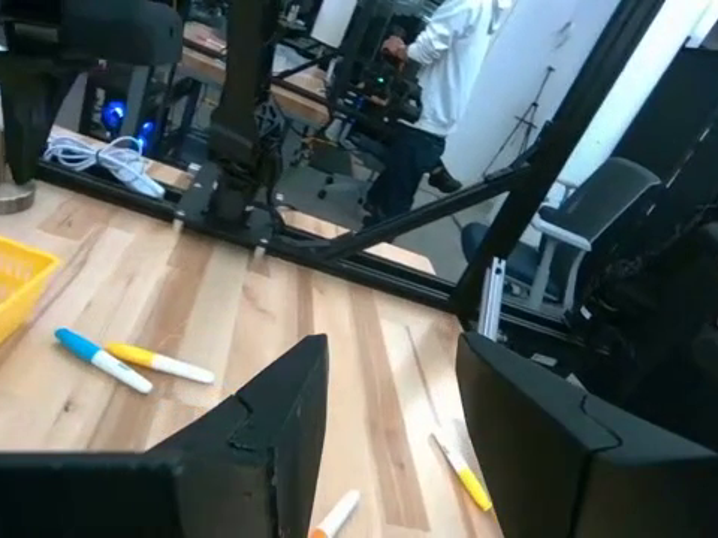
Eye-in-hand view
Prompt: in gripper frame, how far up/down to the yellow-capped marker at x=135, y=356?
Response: Shift 13.9 cm down.

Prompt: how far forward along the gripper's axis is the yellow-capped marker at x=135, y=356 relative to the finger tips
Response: Around 24.4 cm forward.

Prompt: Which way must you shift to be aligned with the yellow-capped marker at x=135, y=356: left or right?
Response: Confirmed: left.

